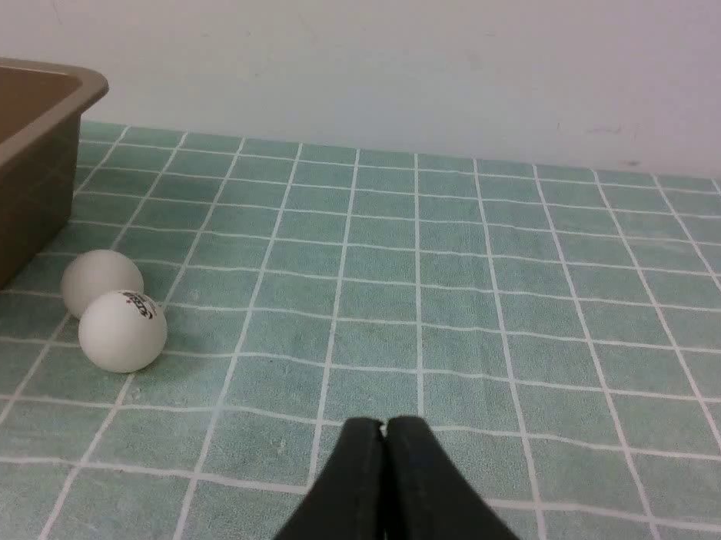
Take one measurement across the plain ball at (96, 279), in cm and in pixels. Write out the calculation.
True size ~ 3.9 cm
Endpoints: (62, 293), (135, 264)
Apparent size = sqrt((135 - 62)**2 + (293 - 264)**2) = 79 px
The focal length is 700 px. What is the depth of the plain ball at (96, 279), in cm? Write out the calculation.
Distance = focal length * true size / apparent size = 700 * 3.9 / 79 = 34.6 cm
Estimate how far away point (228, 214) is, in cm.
48.5
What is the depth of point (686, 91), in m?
0.548
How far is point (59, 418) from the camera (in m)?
0.325
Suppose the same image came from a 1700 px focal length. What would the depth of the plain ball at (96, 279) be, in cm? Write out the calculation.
Distance = focal length * true size / apparent size = 1700 * 3.9 / 79 = 83.9 cm
